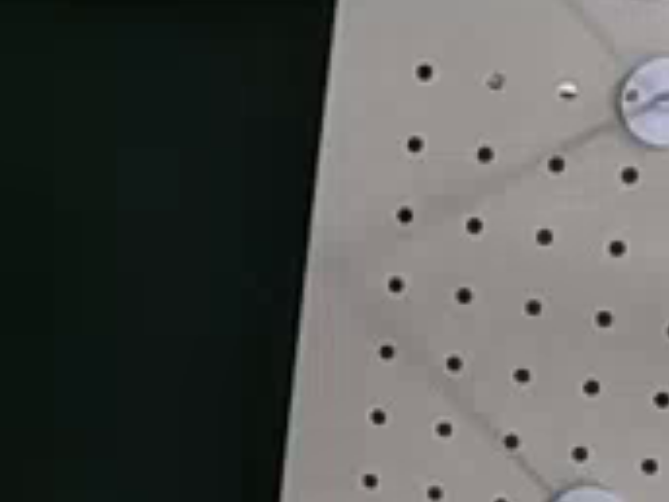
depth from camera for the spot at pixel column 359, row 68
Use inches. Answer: 13.6 in
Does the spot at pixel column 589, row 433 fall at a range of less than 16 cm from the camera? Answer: No
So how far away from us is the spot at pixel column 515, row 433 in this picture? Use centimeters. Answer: 34.1 cm
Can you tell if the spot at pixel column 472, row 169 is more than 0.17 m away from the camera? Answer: Yes
